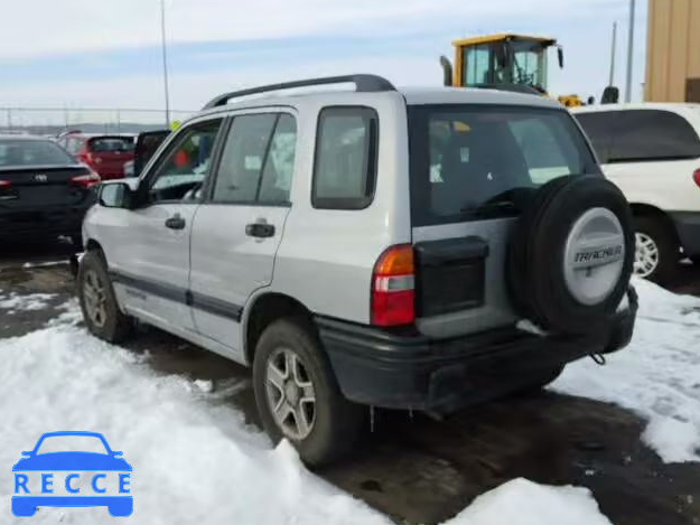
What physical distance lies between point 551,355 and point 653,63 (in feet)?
35.7

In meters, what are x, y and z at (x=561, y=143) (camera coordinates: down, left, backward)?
(-0.62, -1.10, -3.95)

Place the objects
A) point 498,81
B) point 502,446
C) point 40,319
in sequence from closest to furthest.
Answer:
1. point 502,446
2. point 40,319
3. point 498,81

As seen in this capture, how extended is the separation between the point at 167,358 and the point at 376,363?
2.67 m

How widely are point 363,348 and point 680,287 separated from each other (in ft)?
17.5

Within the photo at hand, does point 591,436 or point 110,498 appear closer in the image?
point 110,498

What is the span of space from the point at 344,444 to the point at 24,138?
8.22m

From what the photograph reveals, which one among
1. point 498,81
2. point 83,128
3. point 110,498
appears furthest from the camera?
point 83,128

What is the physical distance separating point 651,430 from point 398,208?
6.46 feet

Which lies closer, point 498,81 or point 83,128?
point 498,81

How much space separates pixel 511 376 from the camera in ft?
11.1

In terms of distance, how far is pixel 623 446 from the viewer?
3.87m

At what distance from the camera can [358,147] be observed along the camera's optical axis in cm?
336

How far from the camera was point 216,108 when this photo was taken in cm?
449

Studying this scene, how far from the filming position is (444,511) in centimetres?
326

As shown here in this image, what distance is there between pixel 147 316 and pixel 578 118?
5.18 metres

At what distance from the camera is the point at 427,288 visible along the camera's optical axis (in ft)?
10.4

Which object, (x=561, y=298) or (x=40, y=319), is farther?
(x=40, y=319)

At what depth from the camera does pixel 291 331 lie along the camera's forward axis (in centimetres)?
355

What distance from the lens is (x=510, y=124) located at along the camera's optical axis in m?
3.73

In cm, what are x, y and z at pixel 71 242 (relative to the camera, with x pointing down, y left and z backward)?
(-29, 406, -1109)

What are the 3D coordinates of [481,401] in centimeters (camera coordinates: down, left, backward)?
(60, -57, -330)

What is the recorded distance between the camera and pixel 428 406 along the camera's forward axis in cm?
314
